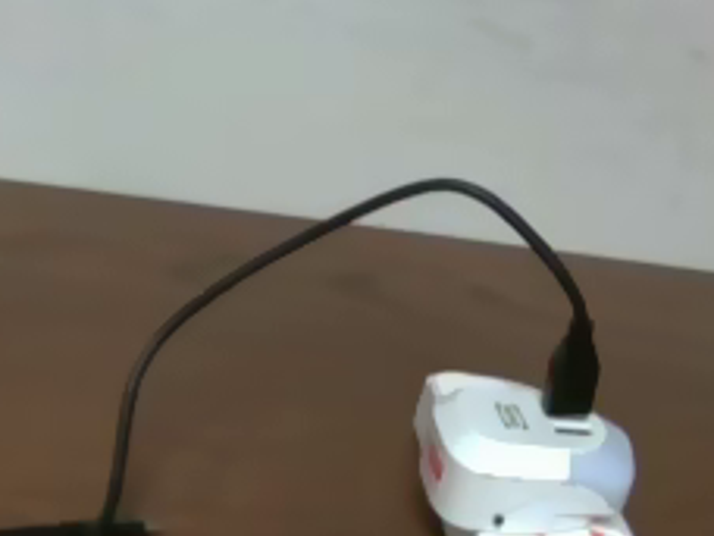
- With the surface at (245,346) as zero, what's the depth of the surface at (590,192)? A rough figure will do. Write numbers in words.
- one hundred fifty millimetres
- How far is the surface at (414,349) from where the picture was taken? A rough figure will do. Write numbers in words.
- four hundred ninety-two millimetres
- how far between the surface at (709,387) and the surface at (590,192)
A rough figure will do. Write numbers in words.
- one hundred forty-nine millimetres
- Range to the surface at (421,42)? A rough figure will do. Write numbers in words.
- five hundred seventy millimetres
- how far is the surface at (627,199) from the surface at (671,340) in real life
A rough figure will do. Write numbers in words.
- one hundred four millimetres
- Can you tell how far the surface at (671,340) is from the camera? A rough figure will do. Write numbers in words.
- five hundred fifty-one millimetres
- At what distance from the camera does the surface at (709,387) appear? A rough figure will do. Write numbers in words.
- five hundred thirteen millimetres
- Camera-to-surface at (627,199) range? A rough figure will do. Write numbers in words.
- six hundred twenty-one millimetres
